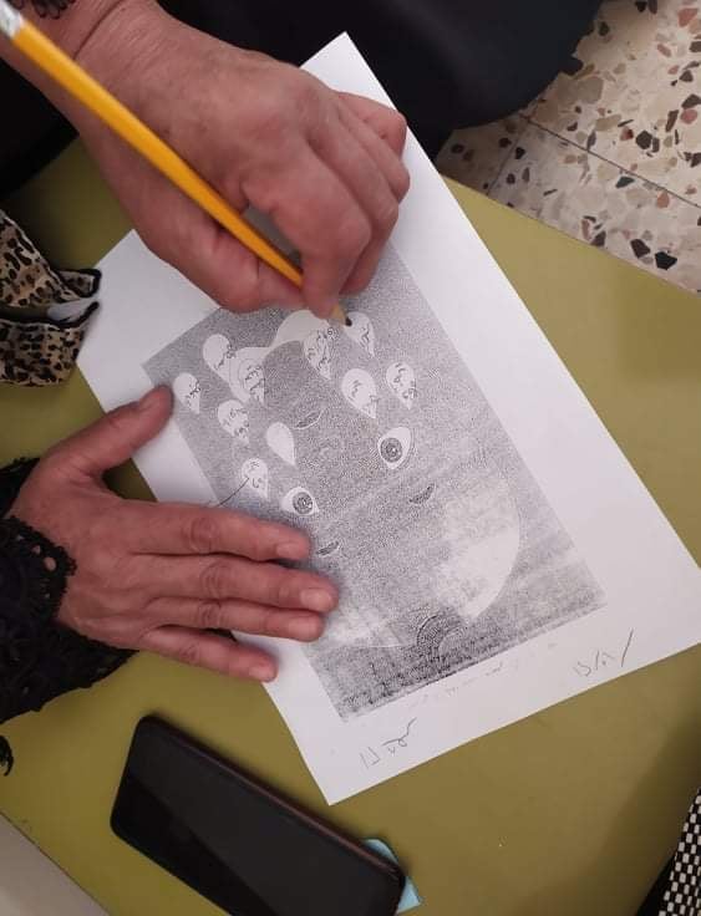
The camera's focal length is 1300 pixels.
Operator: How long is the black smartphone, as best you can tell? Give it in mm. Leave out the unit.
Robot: 143
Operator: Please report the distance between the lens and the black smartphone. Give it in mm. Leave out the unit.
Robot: 612
